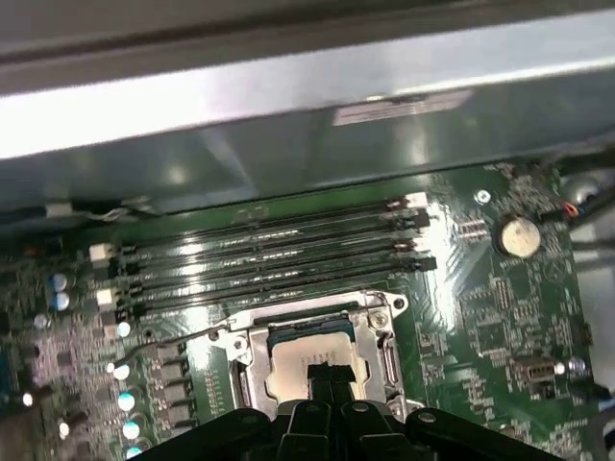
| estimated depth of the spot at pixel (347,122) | 9.2 cm |
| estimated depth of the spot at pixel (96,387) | 19.0 cm |
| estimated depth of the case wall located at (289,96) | 4.4 cm |
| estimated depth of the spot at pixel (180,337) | 19.1 cm |
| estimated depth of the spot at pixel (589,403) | 20.0 cm |
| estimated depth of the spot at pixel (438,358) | 19.7 cm |
